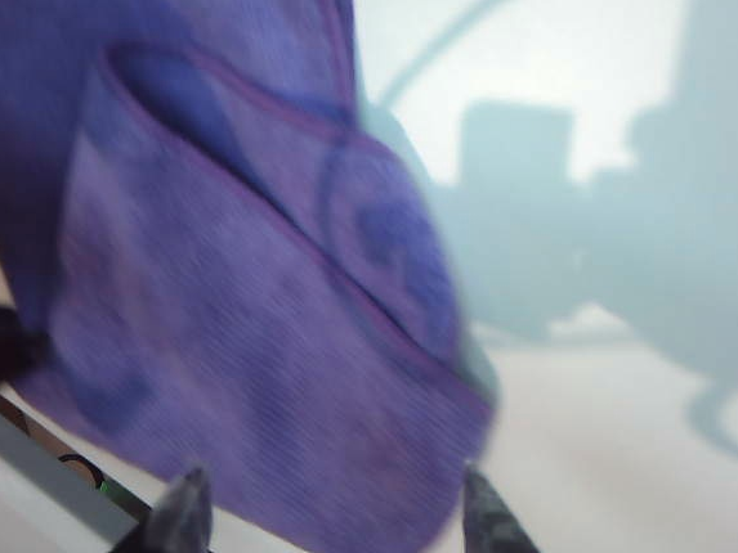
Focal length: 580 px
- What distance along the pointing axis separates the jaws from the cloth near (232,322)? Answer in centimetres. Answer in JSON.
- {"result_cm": 9.0}
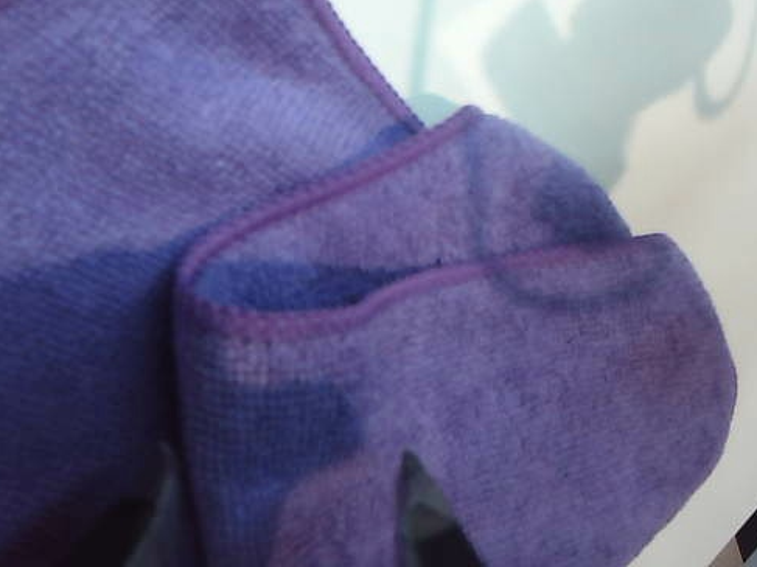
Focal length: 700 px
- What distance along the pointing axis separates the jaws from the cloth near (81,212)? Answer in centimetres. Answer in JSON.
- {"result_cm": 3.5}
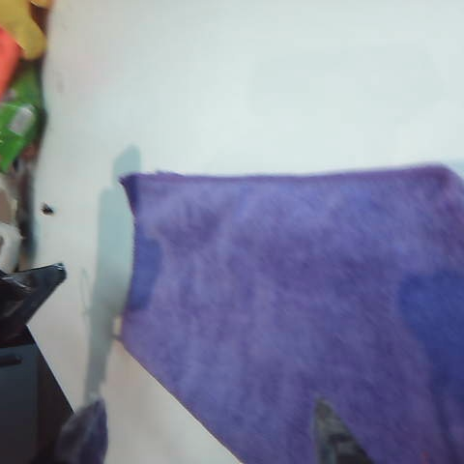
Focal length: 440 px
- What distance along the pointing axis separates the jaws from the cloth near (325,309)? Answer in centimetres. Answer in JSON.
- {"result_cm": 8.6}
